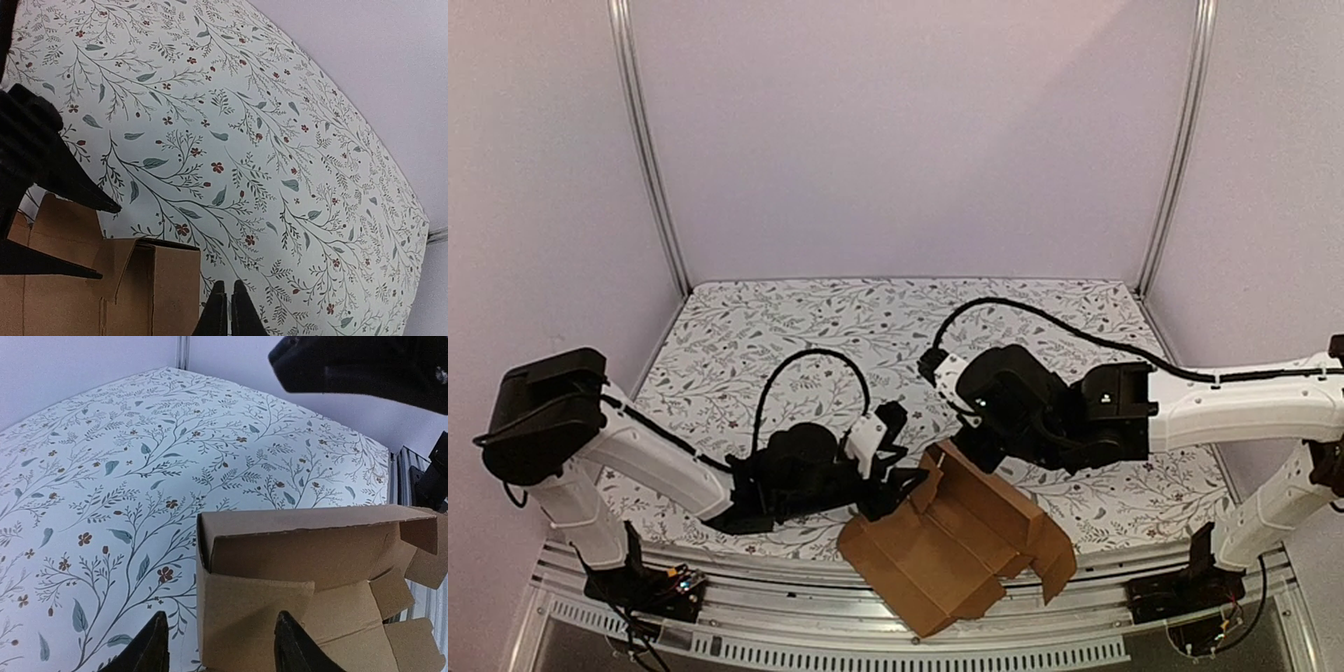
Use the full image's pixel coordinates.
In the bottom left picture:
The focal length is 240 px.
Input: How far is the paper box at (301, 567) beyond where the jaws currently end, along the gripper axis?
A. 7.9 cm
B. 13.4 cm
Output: A. 7.9 cm
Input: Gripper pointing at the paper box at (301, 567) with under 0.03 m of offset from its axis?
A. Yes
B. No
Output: B. No
